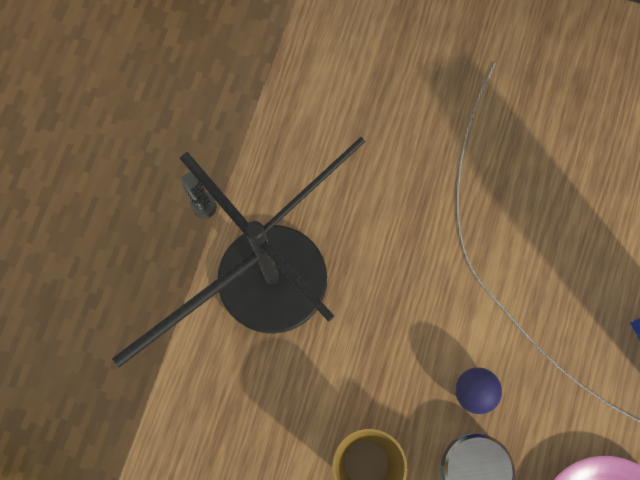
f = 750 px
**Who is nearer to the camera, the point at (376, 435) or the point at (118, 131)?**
point at (376, 435)

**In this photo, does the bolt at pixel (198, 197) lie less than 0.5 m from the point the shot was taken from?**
No

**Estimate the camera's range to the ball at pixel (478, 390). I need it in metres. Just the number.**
0.900

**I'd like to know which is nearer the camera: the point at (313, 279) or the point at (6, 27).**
point at (313, 279)

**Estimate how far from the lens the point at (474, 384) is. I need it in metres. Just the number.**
0.904

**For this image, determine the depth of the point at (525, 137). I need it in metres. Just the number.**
1.036

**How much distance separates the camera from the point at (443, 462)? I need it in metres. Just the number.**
0.912

